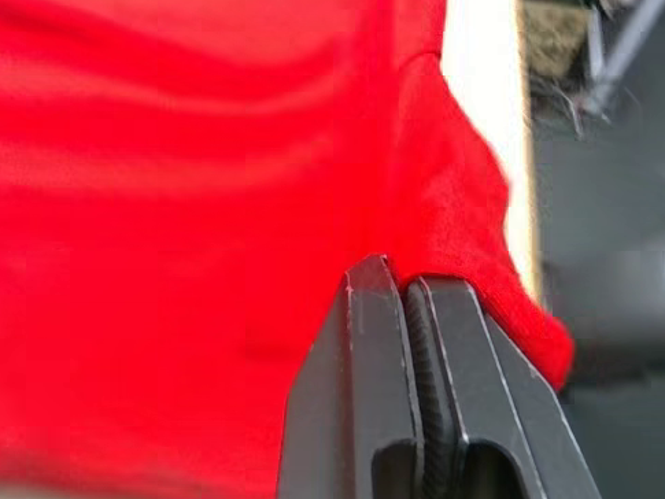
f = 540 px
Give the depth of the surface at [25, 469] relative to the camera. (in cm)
14.2 cm
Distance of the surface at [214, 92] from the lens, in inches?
8.1 in
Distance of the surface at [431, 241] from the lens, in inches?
3.4 in
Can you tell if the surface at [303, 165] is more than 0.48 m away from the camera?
No
